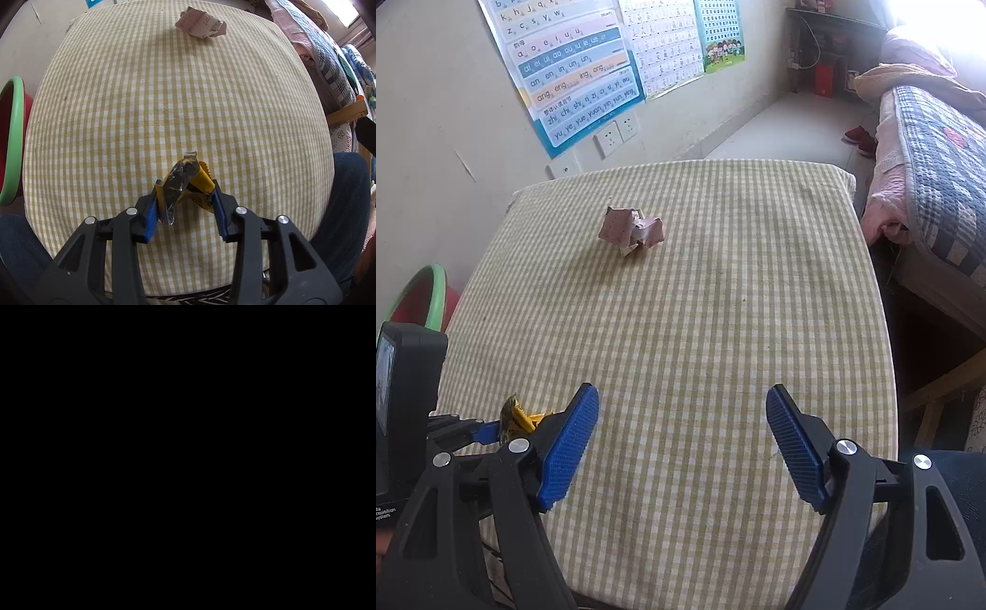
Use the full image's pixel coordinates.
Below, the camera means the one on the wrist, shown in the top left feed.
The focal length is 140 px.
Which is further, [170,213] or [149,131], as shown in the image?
[149,131]

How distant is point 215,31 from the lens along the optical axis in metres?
0.155

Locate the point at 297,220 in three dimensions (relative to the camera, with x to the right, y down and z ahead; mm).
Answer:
(159, 106, 144)

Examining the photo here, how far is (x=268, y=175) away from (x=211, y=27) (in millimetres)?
211

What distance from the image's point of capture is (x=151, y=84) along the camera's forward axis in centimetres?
14.8

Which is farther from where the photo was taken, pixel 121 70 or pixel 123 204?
pixel 121 70

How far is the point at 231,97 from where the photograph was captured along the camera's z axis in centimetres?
16.0

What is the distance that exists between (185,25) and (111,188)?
0.779 feet

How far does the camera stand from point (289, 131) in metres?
0.166

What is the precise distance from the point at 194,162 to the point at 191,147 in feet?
0.200

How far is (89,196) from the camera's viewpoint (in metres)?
0.118

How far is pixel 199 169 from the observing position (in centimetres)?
8.5

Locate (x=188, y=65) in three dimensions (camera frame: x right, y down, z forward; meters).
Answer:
(0.001, -0.102, 0.160)

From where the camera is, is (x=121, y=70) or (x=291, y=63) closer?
(x=121, y=70)

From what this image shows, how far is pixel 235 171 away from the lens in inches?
5.70

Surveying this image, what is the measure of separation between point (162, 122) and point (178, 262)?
0.493 feet

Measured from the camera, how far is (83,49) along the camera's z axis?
14.5 centimetres
